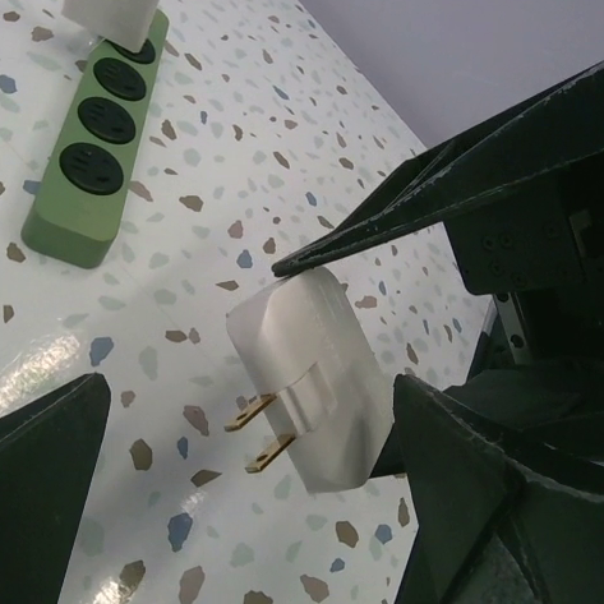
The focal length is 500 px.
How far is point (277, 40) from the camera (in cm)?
56.6
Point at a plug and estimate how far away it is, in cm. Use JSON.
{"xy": [323, 399], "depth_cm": 14.5}
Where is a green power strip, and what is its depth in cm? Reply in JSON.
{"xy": [73, 221], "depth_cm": 26.4}
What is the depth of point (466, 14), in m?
0.607
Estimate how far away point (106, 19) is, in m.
0.334
